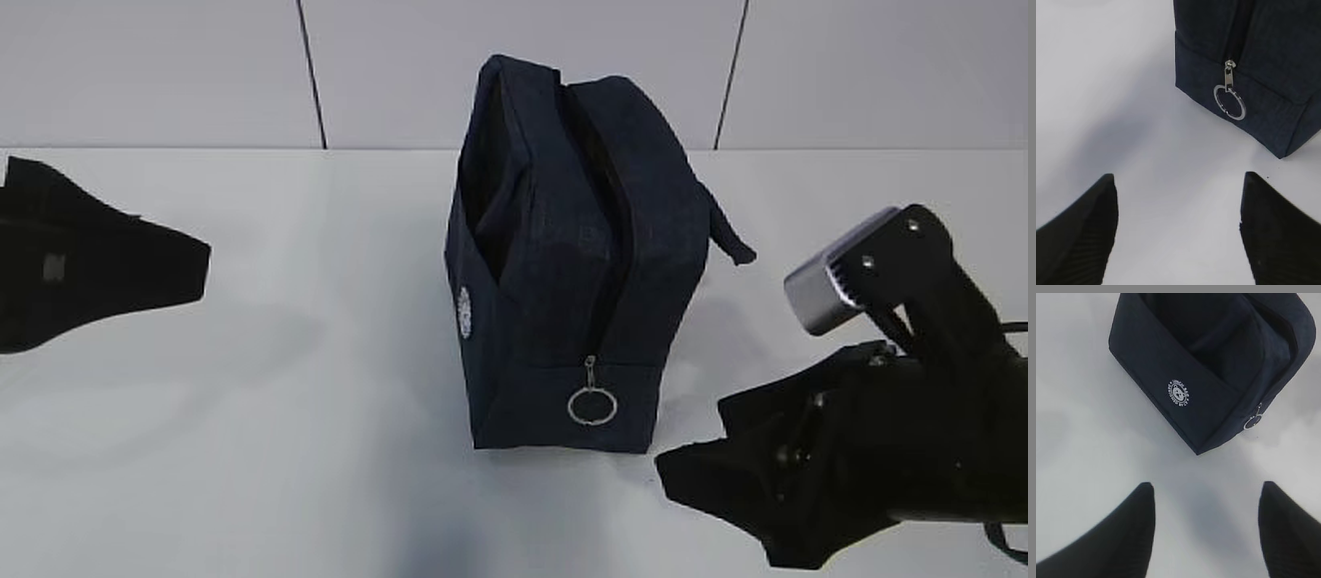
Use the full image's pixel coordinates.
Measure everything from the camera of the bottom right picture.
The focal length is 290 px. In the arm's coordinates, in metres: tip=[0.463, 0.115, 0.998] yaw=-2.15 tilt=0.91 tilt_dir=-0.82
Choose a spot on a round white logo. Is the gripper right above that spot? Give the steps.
Round white logo: pixel (1179, 394)
Going straight down, the gripper lands at: (1140, 555)
Offset right in the picture ≈ 0.018 m
Offset up in the picture ≈ 0.168 m
Picture right, in the arm's axes = (cos(yaw), sin(yaw)) = (cos(-2.15), sin(-2.15)) = (-0.547, -0.837)
Picture up, in the arm's axes = (-sin(yaw), cos(yaw)) = (0.837, -0.547)
Move = offset right * picture right + offset up * picture up = 0.018 * (-0.547, -0.837) + 0.168 * (0.837, -0.547) = (0.131, -0.107) m
Target = tip + move = (0.463, 0.115) + (0.131, -0.107) = (0.594, 0.008) m
Length of the move = sqrt(0.131^2 + (-0.107)^2) = 0.169 m
Lined up (within 0.02 m)? 0.169 >= 0.02, so no
